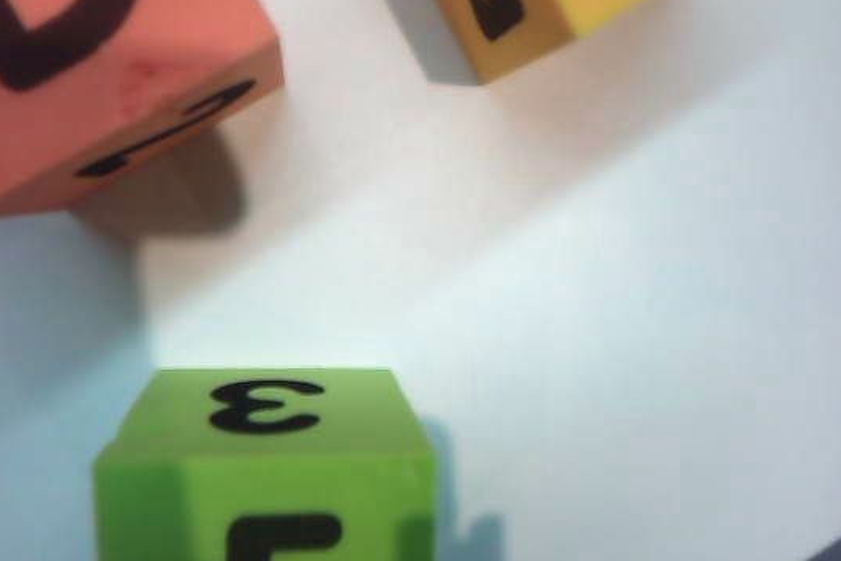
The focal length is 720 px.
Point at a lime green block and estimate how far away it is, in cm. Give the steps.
Pixel: (264, 496)
Endpoints: (98, 536), (432, 536)
Size in pixels = 432 - 98 = 334 px
Actual size: about 4.8 cm
Depth = focal length * actual size / size in pixels = 720 * 4.8 / 334 = 10.3 cm
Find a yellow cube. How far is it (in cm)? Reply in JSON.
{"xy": [517, 0], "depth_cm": 10.7}
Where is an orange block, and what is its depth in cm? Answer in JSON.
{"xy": [26, 71], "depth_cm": 9.0}
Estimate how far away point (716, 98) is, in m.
0.15
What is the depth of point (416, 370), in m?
0.15
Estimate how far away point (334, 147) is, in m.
0.14
